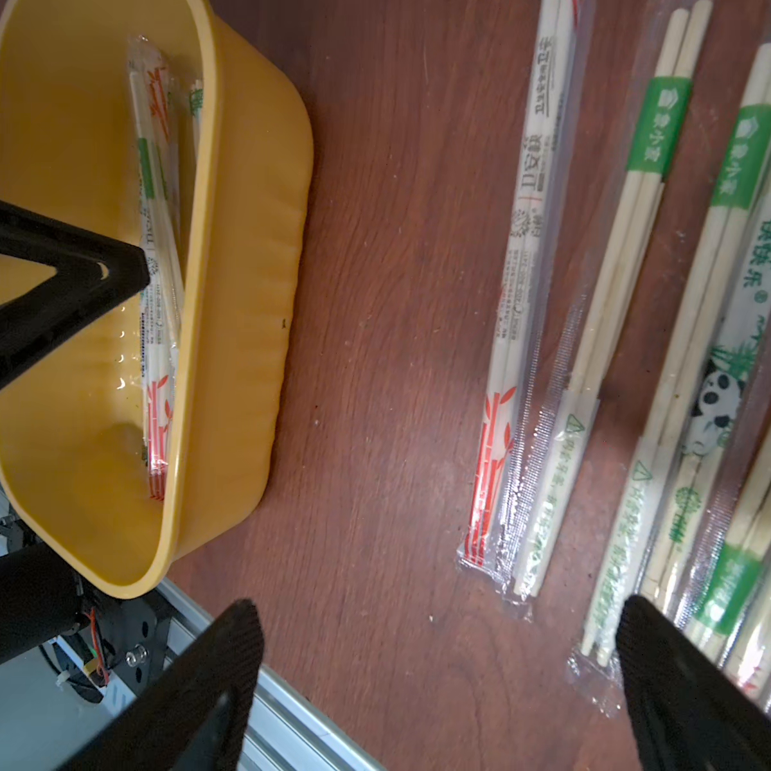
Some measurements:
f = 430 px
Q1. gripper-frame offset to the tray seen at (x=246, y=266)? Measure in inches. Use a full sentence.
A1. Seen from the gripper's frame, the fingertips reach the tray seen at (x=246, y=266) by moving 3.3 inches left, 1.9 inches up and 4.5 inches forward.

